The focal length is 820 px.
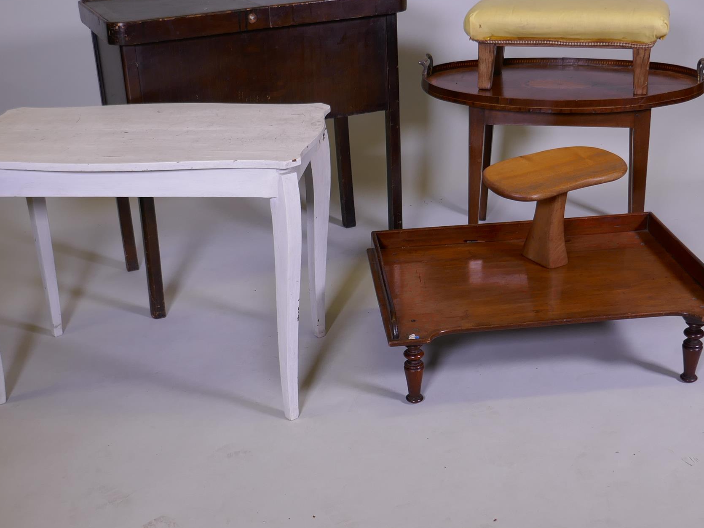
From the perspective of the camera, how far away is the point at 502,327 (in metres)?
1.73

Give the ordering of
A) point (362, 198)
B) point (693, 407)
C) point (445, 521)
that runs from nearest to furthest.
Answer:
point (445, 521), point (693, 407), point (362, 198)

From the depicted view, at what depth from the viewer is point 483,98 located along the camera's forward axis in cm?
218

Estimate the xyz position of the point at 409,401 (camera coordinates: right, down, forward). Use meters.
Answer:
(0.12, 0.30, 1.77)

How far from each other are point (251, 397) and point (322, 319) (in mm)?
307

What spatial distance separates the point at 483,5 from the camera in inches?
86.3

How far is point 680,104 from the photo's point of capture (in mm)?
3200

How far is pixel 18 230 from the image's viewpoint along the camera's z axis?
2.76 metres

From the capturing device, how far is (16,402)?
182 cm

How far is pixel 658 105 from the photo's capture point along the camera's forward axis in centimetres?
212

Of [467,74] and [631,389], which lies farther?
[467,74]

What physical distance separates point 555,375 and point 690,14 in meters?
1.84

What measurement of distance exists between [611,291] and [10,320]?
60.4 inches

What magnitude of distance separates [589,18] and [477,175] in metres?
0.52

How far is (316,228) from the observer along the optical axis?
6.31 feet

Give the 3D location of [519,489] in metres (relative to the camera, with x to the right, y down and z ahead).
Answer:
(0.31, 0.41, 1.50)

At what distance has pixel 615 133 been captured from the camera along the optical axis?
320 cm

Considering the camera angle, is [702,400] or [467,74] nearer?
[702,400]

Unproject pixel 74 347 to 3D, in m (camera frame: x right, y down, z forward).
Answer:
(-0.69, 0.21, 2.04)

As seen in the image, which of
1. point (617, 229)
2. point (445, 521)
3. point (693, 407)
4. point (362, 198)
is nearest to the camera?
point (445, 521)

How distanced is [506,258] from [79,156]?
3.49ft

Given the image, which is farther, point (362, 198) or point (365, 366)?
point (362, 198)

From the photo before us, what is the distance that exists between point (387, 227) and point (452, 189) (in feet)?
1.44
